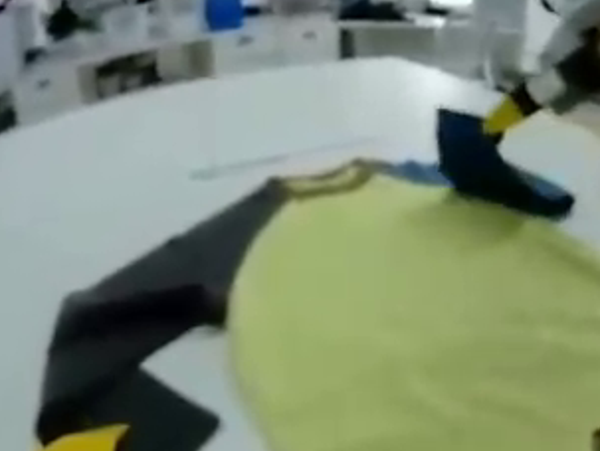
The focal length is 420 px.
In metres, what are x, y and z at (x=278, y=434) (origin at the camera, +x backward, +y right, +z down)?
(-0.224, -0.016, 0.120)

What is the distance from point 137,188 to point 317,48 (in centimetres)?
222.7

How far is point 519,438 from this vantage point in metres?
0.200

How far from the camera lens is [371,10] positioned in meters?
2.641

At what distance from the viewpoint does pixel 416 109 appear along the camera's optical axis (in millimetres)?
744

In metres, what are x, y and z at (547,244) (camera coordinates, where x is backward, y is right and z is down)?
(-0.359, 0.239, 0.015)

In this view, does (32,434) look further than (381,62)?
No

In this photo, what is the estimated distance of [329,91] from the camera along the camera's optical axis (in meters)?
0.860

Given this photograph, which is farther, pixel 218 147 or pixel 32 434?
pixel 218 147

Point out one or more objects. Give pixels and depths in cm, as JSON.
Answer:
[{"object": "short raglan shirt", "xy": [446, 357], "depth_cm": 26.0}]

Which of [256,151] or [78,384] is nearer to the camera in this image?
[78,384]

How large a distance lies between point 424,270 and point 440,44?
8.217 feet

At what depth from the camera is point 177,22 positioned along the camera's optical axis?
218.4 centimetres

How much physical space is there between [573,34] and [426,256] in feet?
0.750

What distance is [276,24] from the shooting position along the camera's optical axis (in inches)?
90.13

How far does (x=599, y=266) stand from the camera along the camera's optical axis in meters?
0.323

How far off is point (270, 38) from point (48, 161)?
193.7cm

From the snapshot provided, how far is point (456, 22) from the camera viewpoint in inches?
91.34
